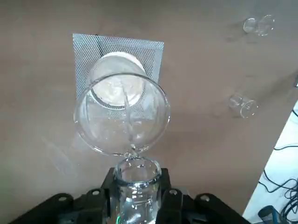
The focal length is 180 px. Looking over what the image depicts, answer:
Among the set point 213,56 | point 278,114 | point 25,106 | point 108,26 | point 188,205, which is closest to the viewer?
point 188,205

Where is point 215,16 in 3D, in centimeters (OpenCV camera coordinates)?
(14.6, -21.2, 39.5)

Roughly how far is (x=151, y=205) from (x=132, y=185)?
24mm

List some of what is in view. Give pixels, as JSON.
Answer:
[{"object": "square wire-mesh stand", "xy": [154, 51]}]

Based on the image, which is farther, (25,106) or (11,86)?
(25,106)

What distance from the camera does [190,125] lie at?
0.51 m

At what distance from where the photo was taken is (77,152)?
469 mm

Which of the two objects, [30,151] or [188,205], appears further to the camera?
[30,151]

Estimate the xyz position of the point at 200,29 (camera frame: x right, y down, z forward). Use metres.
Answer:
(0.114, -0.186, 0.400)

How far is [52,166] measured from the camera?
0.47m

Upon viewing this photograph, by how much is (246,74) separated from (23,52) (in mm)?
521

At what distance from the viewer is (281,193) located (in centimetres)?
87.6

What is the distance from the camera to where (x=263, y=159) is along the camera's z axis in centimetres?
65.9

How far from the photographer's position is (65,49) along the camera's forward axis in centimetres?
35.8

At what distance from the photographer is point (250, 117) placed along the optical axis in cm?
55.2

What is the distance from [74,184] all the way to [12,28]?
1.334 feet

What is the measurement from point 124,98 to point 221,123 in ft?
1.18

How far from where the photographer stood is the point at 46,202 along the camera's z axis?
0.10 metres
